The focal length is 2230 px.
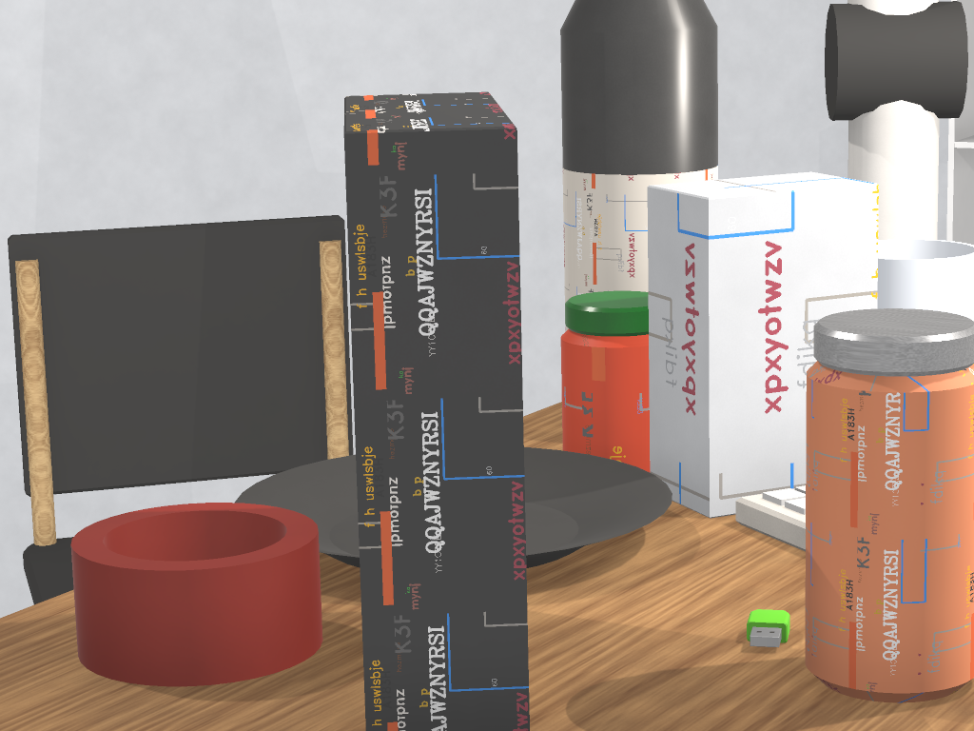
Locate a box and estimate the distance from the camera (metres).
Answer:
(746, 323), 1.097 metres

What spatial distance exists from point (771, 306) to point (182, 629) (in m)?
0.367

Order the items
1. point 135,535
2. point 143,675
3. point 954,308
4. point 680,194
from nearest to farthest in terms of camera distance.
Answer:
point 143,675
point 135,535
point 680,194
point 954,308

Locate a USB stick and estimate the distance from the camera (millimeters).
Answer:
(768, 627), 919 millimeters

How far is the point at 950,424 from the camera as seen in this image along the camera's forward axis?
824 mm

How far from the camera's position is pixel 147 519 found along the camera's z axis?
3.133 feet

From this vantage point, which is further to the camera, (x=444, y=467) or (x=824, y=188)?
(x=824, y=188)

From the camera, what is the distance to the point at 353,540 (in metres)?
1.071

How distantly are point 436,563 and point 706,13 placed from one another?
1.686ft

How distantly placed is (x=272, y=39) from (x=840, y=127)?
104.4 centimetres

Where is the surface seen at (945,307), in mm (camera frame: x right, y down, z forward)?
(254, -32, 1233)

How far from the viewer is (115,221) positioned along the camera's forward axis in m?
3.676

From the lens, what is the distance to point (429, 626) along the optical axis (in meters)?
0.817

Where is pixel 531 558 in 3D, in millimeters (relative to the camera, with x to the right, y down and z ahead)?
(20, 88, 1013)

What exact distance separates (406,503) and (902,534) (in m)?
0.186

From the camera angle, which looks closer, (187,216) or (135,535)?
(135,535)

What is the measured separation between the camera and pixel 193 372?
2817 mm

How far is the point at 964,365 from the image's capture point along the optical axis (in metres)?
0.828

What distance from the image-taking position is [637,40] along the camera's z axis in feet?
3.954
